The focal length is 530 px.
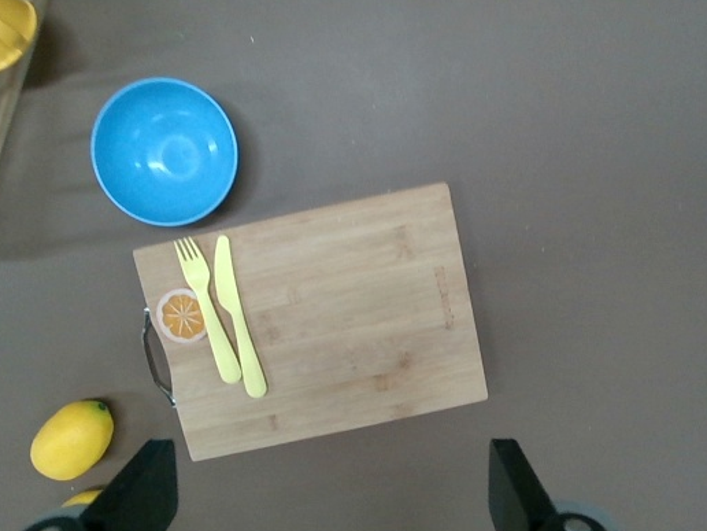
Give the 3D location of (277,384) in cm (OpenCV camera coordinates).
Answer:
(-8.0, 12.6, 56.9)

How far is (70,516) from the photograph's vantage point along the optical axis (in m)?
0.112

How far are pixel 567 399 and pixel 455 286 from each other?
0.608ft

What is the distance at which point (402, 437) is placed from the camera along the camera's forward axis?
0.589m

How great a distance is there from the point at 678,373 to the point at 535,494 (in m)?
0.565

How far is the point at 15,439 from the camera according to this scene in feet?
1.934

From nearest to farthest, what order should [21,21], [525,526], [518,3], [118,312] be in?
[525,526] → [21,21] → [518,3] → [118,312]

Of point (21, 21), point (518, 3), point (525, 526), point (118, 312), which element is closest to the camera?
point (525, 526)

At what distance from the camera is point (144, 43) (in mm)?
525

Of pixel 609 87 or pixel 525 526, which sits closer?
pixel 525 526

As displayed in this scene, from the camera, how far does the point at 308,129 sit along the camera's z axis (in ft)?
1.768

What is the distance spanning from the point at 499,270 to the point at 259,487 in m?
0.356

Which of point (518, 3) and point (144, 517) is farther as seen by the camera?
point (518, 3)

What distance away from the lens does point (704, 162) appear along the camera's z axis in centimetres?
54.4

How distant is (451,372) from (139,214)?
353 mm

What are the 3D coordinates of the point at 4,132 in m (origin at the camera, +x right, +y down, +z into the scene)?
(-0.349, -0.133, 0.533)

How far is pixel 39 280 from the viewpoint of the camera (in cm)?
56.2

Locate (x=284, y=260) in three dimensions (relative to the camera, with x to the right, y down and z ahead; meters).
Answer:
(-0.070, -0.006, 0.547)

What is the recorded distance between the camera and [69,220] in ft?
1.813

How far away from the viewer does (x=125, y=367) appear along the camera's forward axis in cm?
57.7

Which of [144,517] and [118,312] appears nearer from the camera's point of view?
[144,517]

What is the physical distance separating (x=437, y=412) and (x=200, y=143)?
0.377m

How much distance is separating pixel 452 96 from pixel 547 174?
12.8cm
